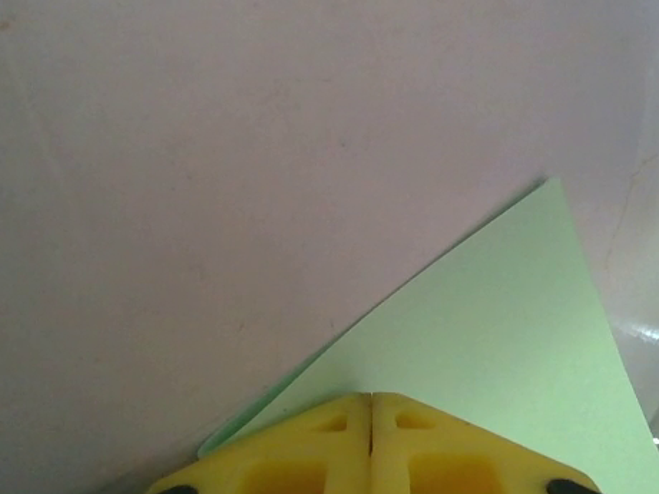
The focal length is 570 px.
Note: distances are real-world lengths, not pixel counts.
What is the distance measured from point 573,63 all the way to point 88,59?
112mm

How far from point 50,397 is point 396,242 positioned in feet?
0.184

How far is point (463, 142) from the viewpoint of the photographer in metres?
0.105

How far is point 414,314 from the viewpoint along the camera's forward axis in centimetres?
10.4

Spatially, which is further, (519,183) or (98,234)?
(519,183)

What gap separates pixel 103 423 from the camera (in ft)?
0.222

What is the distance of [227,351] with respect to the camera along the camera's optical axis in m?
0.078

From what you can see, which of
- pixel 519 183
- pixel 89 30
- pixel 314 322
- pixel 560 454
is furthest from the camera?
pixel 560 454

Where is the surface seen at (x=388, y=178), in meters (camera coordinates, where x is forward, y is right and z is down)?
(0.093, 0.010, -0.011)

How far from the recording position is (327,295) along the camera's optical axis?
0.290 feet

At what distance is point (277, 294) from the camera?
82 millimetres

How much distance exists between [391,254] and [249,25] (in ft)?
0.146

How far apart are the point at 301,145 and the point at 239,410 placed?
3.8 cm

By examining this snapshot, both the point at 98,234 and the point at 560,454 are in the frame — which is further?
the point at 560,454

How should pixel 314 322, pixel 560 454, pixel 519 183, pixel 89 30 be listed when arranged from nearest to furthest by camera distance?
pixel 89 30
pixel 314 322
pixel 519 183
pixel 560 454

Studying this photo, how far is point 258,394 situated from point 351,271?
0.023 meters

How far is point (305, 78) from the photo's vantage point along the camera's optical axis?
78 millimetres

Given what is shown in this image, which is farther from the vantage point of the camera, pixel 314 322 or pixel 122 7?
pixel 314 322

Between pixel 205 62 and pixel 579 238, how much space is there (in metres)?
0.116

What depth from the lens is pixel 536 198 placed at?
5.03 inches

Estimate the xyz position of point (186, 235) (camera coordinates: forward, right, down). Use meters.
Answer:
(0.071, -0.017, -0.001)

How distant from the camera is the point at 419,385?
0.109 metres

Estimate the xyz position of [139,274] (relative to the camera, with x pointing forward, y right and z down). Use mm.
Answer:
(67, -22, 3)
